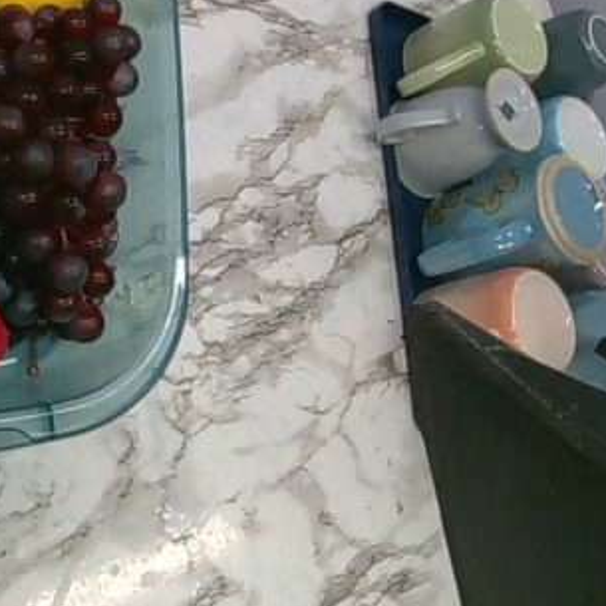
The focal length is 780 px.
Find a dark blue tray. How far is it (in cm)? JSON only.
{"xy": [392, 20], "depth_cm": 68.4}
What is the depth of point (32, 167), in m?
0.364
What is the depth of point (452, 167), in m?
0.610
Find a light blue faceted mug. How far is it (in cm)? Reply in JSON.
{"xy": [537, 217], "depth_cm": 54.7}
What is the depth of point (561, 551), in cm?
8.2
